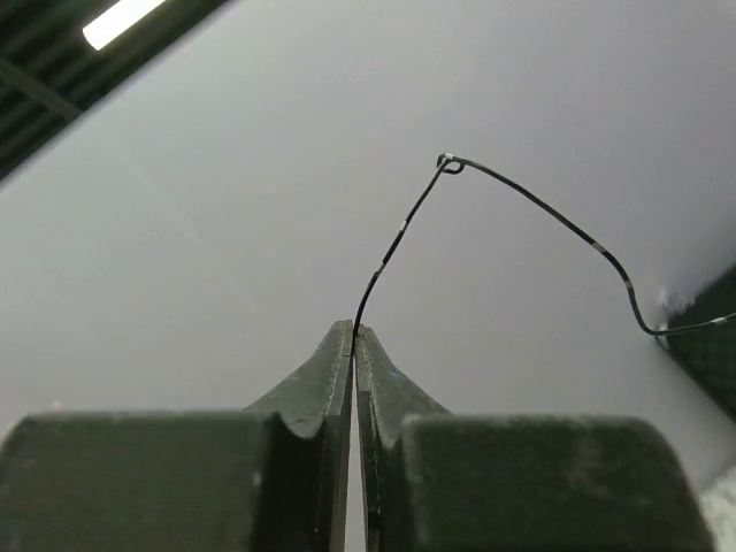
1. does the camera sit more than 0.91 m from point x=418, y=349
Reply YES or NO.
NO
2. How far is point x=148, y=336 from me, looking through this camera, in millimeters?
Approximately 614 mm
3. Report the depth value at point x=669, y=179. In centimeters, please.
Approximately 66.3 cm
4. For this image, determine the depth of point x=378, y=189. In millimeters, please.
Approximately 637 mm
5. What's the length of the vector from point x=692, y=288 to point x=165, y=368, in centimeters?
Approximately 77.4 cm
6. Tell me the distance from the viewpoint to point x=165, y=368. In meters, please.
Approximately 0.615 m
